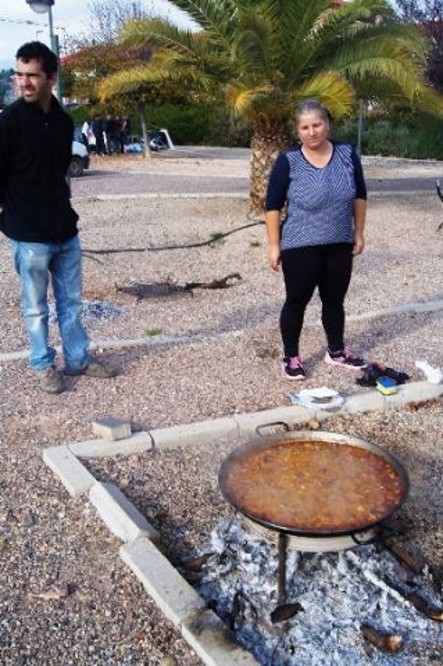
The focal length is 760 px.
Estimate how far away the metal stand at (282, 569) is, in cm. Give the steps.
Endpoints: (282, 533), (282, 604)
Physical size: about 26.5 cm
Apparent size = 604 - 533 = 71 px
Depth = focal length * physical size / apparent size = 760 * 26.5 / 71 = 283.7 cm
